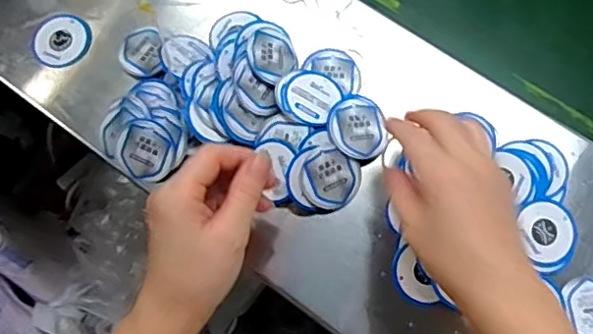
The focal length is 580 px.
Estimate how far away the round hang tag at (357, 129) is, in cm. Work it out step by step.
Opposite edges: (359, 95), (359, 162)
True size ~ 5.4 cm
Size in pixels = 162 - 95 = 67 px
Depth = focal length * true size / size in pixels = 580 * 5.4 / 67 = 46.7 cm
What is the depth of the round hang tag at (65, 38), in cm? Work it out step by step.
Opposite edges: (30, 41), (92, 41)
True size ~ 5.4 cm
Size in pixels = 92 - 30 = 62 px
Depth = focal length * true size / size in pixels = 580 * 5.4 / 62 = 50.5 cm
